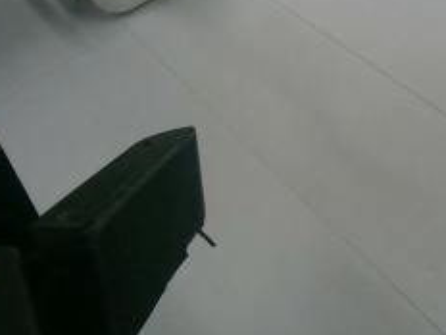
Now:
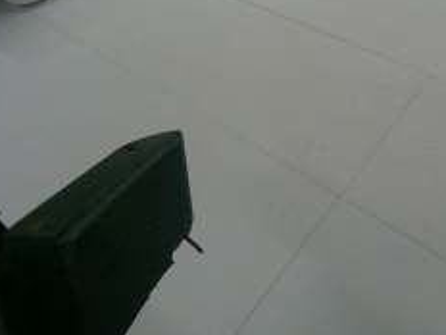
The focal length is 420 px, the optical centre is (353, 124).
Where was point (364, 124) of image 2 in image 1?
out of view
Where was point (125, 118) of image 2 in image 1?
[210, 176]
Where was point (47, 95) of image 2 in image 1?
[130, 128]
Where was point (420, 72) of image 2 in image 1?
out of view
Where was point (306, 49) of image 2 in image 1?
[415, 126]
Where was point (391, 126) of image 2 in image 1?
out of view
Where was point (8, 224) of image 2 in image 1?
hidden
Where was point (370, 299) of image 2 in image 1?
out of view
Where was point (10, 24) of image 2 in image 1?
[99, 32]
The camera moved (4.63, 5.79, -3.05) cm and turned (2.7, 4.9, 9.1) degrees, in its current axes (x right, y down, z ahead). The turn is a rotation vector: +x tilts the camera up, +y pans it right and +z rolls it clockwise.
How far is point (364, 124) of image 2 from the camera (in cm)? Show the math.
Same point in image 1: out of view, so can't triangulate
Depth ≈ 23.5 cm
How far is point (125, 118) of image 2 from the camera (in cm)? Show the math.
Same point in image 1: (210, 176)
Lens distortion: small
With the camera's turn undone = (210, 176) rotated by (-2.7, -4.9, -9.1) degrees = (180, 224)
Shift in y = 224 − 118 = 106 px
Pixels from centre = 224 − 124 = 100 px
Depth = (focal length × move down − pixels from centre × move ahead) ÷ shift = (420 × 5.79 − 100 × (-3.05)) ÷ 106 = (2431.8 − (-305)) ÷ 106 = 2736.8 ÷ 106 = 25.8 cm
